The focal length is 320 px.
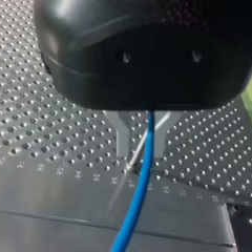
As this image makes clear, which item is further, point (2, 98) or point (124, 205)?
point (2, 98)

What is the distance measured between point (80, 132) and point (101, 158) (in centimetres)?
4.2

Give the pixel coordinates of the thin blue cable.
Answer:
(142, 179)

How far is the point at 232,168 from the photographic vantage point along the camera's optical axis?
0.411 m

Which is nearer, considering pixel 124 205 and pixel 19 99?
pixel 124 205

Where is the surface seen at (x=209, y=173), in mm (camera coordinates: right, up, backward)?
(102, -59, -393)

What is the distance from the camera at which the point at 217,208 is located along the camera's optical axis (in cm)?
35.9

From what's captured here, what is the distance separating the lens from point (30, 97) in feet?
1.299

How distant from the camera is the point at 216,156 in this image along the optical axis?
0.420 metres

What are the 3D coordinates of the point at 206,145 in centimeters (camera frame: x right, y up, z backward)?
(10.7, -2.6, -42.8)

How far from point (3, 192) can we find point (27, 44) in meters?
0.255

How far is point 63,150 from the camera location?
1.156 ft

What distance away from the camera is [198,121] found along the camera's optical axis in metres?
0.461

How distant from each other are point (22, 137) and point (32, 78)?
107 millimetres

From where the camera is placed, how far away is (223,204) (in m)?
0.366

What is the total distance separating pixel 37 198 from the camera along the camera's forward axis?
30.2 cm

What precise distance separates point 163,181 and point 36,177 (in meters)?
0.141

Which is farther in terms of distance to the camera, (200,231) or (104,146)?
(104,146)
